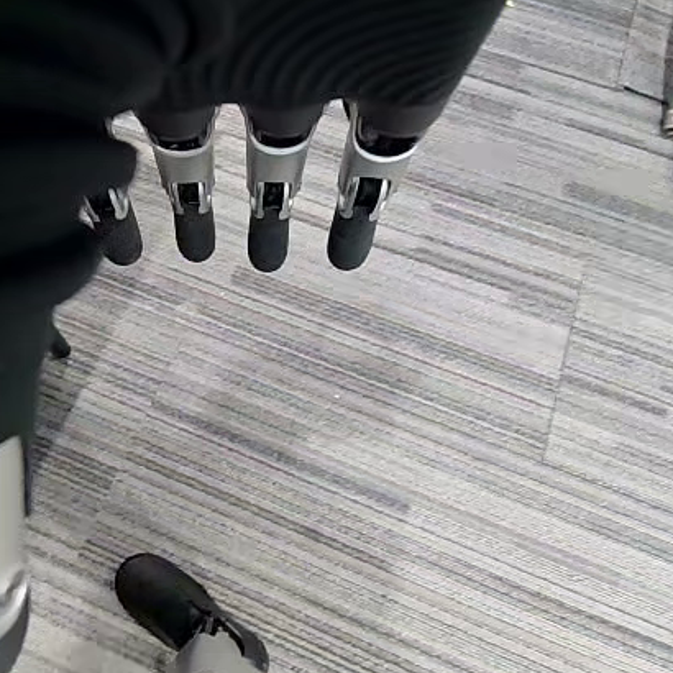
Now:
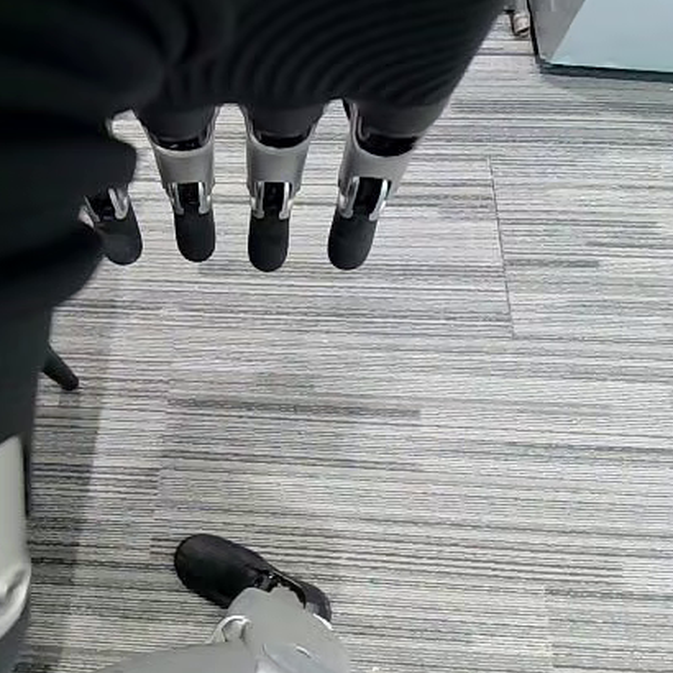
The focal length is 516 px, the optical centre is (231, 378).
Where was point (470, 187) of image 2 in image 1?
[553, 282]
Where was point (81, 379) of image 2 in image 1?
[74, 350]
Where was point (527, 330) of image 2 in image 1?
[559, 460]
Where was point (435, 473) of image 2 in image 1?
[403, 579]
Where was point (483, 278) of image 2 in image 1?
[532, 386]
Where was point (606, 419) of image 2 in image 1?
[611, 588]
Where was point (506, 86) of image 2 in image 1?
[632, 183]
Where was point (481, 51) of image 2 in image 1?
[619, 138]
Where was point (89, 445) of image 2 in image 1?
[58, 421]
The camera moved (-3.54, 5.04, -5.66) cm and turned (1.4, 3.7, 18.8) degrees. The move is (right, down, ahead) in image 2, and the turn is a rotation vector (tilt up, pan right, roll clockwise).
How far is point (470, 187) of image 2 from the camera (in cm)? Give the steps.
In image 1: (553, 282)
Lens distortion: small
Without the rotation = (553, 282) rotated by (-1.4, -3.7, -18.8) degrees = (464, 209)
Shift in y = 209 - 187 = 22 px
Pixels from centre = 209 - 378 = -169 px
Depth = (focal length × move down - pixels from centre × move ahead) / shift = (516 × 5.04 - (-169) × (-5.66)) / 22 = (2600.64 - 956.54) / 22 = 1644.1 / 22 = 74.7 cm
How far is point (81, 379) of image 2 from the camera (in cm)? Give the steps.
In image 1: (74, 350)
Lens distortion: small
Without the rotation = (74, 350) rotated by (-1.4, -3.7, -18.8) degrees = (39, 421)
Shift in x = 39 - 81 = -42 px
Pixels from centre = 39 - 231 = -192 px
Depth = (focal length × move right - pixels from centre × move ahead) / shift = (516 × (-3.54) - (-192) × (-5.66)) / (-42) = (-1826.64 - 1086.72) / (-42) = -2913.36 / (-42) = 69.4 cm
